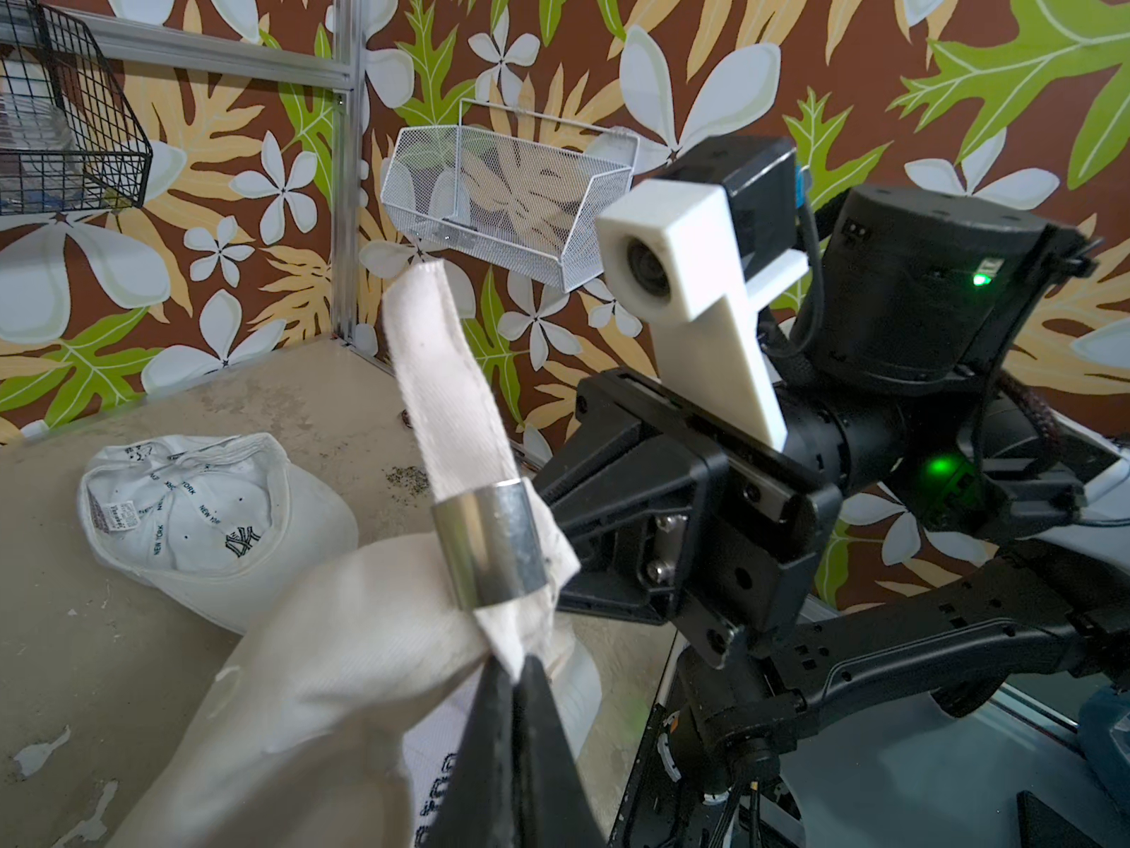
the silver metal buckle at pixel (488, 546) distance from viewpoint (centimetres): 9
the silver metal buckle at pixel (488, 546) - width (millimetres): 18
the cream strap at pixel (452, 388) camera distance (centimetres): 9
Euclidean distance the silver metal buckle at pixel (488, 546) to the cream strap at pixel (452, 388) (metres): 0.03
